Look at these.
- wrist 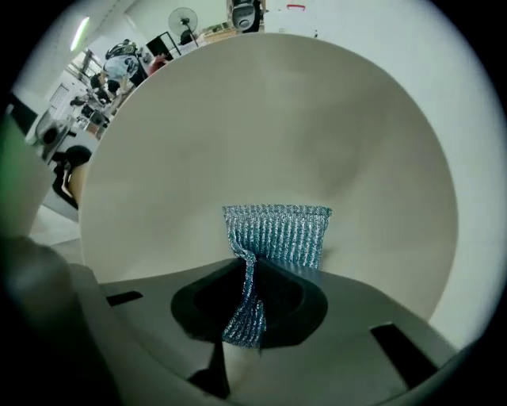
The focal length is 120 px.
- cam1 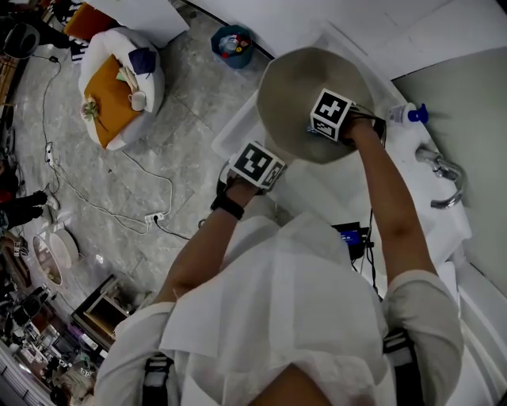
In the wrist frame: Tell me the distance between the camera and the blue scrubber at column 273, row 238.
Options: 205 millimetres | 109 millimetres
109 millimetres
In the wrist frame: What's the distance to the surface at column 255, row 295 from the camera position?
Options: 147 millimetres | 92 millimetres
92 millimetres
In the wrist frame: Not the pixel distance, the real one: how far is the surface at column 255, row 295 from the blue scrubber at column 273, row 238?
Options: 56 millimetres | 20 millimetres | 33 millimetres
56 millimetres
